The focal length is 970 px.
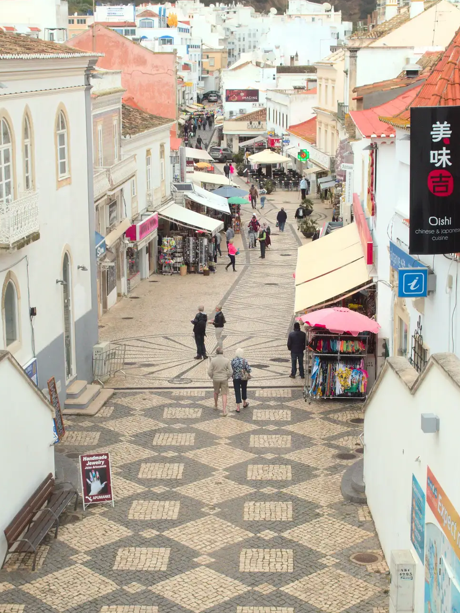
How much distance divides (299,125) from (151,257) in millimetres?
31871

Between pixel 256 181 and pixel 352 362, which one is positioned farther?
pixel 256 181

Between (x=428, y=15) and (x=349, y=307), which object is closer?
(x=349, y=307)

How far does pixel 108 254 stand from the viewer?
28.9m

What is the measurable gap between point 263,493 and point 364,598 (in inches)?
146

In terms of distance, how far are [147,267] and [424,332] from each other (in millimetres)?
20841

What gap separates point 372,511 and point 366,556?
1371 mm

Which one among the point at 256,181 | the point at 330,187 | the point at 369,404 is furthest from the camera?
the point at 256,181

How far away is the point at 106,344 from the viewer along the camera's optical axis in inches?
859

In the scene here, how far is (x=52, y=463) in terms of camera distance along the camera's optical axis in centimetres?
1505

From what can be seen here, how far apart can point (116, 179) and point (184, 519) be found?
17262mm

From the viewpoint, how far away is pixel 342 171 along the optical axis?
4073 centimetres

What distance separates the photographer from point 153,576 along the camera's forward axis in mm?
12186

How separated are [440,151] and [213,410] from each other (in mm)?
9271

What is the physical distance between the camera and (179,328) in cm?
2724

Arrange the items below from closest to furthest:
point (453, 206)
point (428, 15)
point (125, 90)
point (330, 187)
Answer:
1. point (453, 206)
2. point (125, 90)
3. point (428, 15)
4. point (330, 187)

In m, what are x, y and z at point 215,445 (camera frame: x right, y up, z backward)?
(-0.25, -2.49, -17.43)

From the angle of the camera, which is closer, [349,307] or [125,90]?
[349,307]

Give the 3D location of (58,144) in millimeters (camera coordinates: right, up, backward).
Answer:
(-3423, 3246, -19544)

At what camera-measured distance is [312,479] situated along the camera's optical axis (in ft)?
51.5

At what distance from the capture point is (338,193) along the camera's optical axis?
47.6 m

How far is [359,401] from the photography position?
66.2 feet

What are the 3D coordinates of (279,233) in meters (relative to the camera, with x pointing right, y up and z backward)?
(2.35, 3.50, -46.27)
